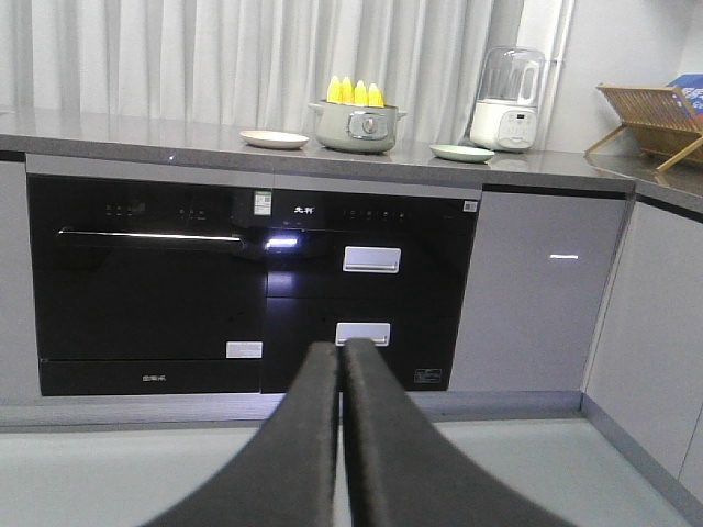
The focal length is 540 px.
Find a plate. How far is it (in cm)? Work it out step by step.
Pixel: (274, 138)
Opposite edges: (240, 137), (307, 143)
Size in pixels = √((307 - 240)² + (143 - 137)²) = 67 px
True size ≈ 18.3 cm
Distance from the camera = focal length · true size / size in pixels = 540 · 18.3 / 67 = 147.5 cm
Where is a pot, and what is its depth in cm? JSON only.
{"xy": [357, 127], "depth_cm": 150.9}
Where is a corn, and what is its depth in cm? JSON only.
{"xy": [354, 91], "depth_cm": 169.6}
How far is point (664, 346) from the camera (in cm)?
147.4
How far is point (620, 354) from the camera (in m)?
1.65
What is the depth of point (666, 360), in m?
1.47
